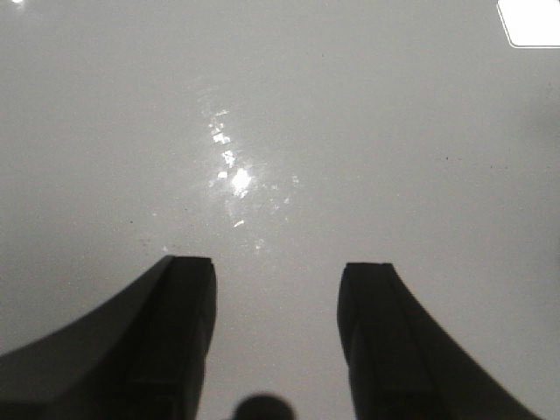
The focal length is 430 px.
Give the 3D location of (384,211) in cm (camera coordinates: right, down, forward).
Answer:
(7.4, 1.5, 30.6)

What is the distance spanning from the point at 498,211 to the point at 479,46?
161 millimetres

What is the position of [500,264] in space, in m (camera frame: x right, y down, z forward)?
(0.146, 0.049, 0.288)

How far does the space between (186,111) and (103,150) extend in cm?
7.0

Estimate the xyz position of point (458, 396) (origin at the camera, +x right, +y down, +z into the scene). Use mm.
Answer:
(28, 32, 67)

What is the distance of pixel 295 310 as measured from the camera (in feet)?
0.894

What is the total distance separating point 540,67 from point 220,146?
27.9cm

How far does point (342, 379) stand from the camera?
9.99 inches

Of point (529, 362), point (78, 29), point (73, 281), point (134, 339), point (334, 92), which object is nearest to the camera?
point (134, 339)

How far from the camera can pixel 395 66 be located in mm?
370

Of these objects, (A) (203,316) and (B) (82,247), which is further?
(B) (82,247)

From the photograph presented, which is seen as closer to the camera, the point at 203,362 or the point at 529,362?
the point at 203,362

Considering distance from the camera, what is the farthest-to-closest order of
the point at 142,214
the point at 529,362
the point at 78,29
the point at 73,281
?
the point at 78,29 > the point at 142,214 > the point at 73,281 > the point at 529,362

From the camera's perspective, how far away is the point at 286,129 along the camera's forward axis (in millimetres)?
339

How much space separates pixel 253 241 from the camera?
29.4cm

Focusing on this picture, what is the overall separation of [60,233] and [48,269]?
0.025 m

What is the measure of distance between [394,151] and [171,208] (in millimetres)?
172

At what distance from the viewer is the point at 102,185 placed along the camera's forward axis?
0.314m

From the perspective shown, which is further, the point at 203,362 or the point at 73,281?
the point at 73,281

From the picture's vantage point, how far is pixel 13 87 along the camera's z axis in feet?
1.175

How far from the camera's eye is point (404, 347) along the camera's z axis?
0.082 meters

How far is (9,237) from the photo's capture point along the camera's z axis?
0.296m

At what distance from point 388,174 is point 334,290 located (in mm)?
98
